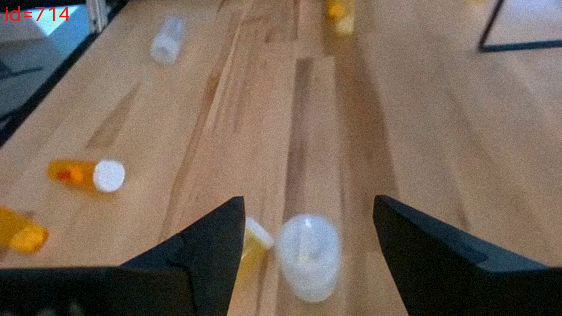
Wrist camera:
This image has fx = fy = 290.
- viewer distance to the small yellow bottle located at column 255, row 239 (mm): 190
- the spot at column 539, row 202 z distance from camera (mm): 202
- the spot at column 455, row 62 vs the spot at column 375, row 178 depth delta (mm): 76
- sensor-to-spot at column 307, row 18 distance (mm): 396
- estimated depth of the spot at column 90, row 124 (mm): 310
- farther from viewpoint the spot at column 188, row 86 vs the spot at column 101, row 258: spot at column 188, row 86
